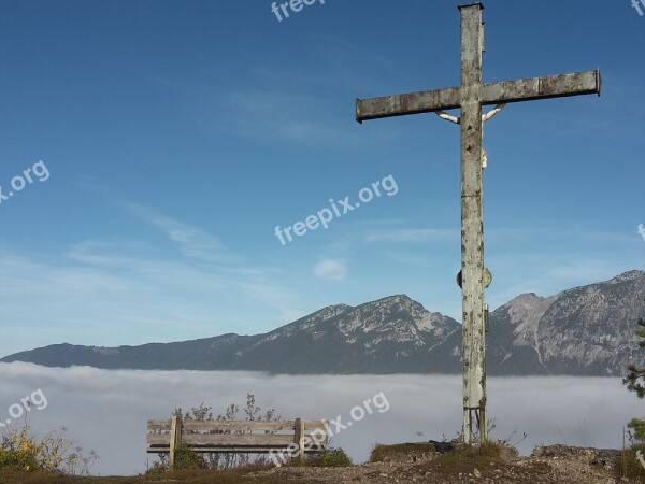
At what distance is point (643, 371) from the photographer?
14328 mm

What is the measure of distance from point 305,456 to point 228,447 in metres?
2.11

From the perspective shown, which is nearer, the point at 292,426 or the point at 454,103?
the point at 454,103

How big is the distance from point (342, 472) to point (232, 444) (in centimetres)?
590

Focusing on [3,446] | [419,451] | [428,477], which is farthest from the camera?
[3,446]

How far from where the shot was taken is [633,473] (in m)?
13.0

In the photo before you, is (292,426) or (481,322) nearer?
(481,322)

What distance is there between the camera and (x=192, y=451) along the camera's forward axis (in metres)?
19.4

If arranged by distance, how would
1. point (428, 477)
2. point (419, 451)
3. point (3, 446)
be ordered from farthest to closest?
point (3, 446) > point (419, 451) > point (428, 477)

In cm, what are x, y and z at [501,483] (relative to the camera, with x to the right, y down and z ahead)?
(286, 386, 1200)

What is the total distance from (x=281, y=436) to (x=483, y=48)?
410 inches

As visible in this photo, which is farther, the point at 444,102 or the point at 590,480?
the point at 444,102

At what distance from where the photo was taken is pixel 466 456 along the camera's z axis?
515 inches

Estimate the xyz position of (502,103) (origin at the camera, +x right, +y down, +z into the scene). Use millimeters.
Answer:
(3502, -2688, 14602)

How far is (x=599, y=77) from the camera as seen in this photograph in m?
14.0

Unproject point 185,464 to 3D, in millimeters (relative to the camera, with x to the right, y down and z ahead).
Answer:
(-3410, 5534, 19088)

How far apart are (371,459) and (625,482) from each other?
4.90m

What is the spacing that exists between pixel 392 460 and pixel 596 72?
836 cm

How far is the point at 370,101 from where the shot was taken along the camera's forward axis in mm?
15923

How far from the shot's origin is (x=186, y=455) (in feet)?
63.1

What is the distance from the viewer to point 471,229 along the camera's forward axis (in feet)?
46.2

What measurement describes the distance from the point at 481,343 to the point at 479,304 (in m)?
0.71

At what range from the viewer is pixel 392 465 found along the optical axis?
46.2 feet
